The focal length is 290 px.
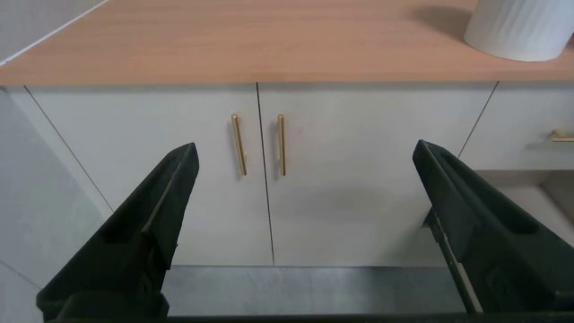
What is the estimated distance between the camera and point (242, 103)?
511 millimetres

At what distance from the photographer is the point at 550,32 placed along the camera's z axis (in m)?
0.448

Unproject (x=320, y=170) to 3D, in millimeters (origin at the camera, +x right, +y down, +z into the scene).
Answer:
(75, 15, 637)

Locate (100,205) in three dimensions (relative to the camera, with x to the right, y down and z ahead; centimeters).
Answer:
(-44.2, 9.8, 69.7)

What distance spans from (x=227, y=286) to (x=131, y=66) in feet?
2.598

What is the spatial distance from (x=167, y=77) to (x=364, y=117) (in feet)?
1.119

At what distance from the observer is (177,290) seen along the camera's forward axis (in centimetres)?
100.4

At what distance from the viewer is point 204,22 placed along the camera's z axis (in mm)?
634

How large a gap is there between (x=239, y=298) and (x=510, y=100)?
3.019 ft

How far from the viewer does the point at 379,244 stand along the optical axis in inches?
34.05

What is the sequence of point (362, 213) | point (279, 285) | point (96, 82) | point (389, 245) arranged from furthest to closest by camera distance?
point (279, 285) > point (389, 245) > point (362, 213) > point (96, 82)

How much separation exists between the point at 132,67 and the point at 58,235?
39.8 cm

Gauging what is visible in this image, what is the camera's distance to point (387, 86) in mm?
490

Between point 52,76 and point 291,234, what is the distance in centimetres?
62.0

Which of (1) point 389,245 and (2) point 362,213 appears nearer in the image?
(2) point 362,213

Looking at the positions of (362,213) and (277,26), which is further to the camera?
(362,213)

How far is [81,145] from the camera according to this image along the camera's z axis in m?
0.569

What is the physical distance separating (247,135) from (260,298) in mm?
663

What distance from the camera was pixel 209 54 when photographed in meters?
0.507

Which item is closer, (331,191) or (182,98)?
(182,98)

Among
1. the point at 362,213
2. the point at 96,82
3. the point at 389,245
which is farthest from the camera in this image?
the point at 389,245

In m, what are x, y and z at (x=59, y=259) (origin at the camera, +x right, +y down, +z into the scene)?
(-0.474, 0.201, 0.612)

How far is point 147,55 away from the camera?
1.670ft
